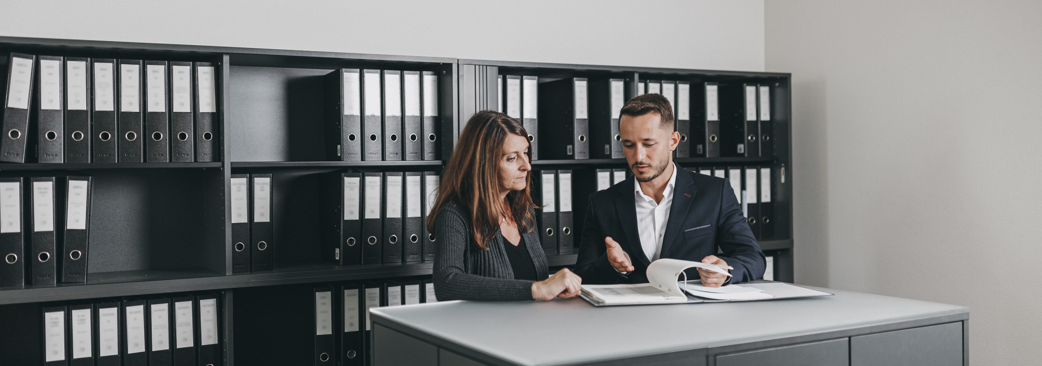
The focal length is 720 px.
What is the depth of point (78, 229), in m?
1.979
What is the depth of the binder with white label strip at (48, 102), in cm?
192.8
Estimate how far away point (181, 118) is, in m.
2.080
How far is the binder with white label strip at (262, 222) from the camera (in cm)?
221.9
